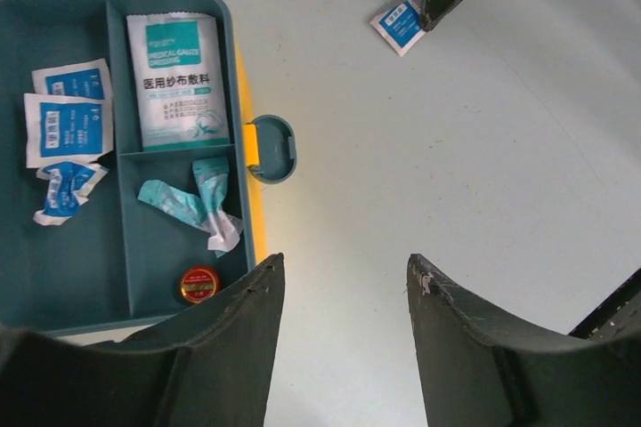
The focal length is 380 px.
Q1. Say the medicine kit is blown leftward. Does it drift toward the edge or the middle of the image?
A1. The edge.

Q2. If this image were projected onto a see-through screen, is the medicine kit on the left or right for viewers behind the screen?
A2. Right.

